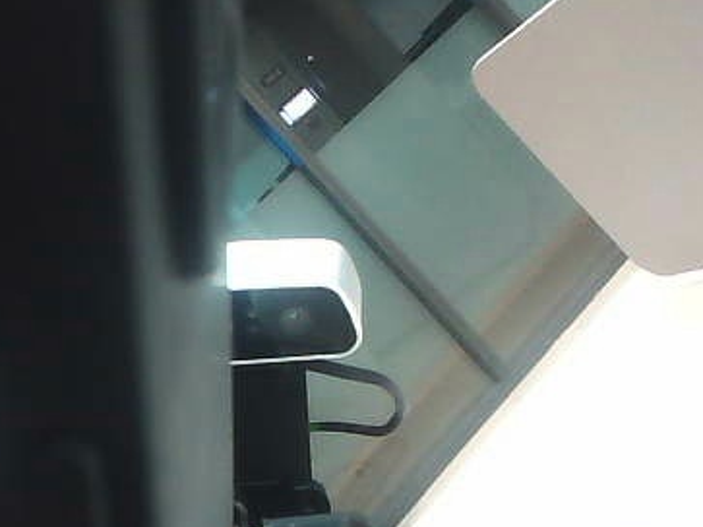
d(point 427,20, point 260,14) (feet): 2
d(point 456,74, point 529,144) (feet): 8
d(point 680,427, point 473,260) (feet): 9
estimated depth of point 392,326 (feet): 11
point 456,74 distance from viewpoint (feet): 12
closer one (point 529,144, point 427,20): point 529,144
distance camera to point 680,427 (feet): 3
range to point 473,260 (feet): 11
